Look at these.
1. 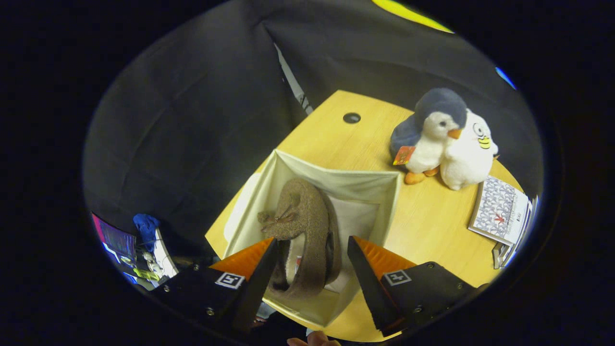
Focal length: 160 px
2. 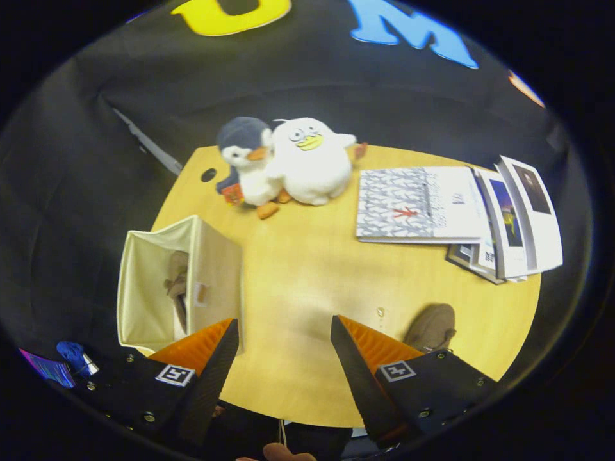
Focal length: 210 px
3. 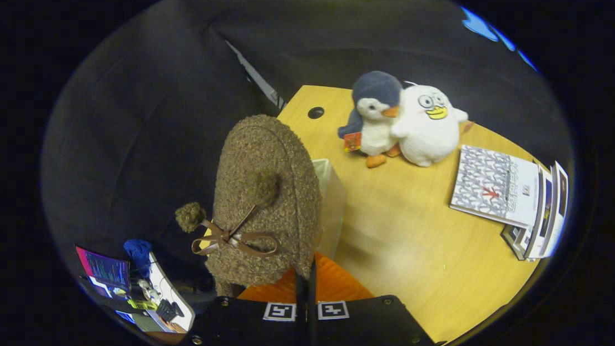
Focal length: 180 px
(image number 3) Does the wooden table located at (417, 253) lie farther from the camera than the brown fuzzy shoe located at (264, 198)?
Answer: yes
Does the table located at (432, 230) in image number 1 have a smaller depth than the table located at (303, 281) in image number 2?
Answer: yes
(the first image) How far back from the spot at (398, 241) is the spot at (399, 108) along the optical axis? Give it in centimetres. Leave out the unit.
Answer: 16.6
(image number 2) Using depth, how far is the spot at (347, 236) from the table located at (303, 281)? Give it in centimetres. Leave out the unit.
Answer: 13.9
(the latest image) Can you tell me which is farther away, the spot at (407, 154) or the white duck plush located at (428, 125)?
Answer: spot at (407, 154)
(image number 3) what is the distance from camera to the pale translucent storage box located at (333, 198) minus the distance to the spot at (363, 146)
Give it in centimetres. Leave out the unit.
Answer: -7.3
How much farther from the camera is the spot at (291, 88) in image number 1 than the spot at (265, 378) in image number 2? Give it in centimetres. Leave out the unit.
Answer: 41.1
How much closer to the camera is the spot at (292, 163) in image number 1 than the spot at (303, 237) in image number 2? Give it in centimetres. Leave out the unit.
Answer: 18.3
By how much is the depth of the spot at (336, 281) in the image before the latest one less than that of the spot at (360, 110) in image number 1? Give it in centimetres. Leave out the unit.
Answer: 8.7
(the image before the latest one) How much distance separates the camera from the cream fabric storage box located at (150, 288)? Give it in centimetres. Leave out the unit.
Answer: 34.0
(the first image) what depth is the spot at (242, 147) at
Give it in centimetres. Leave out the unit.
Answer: 74.9
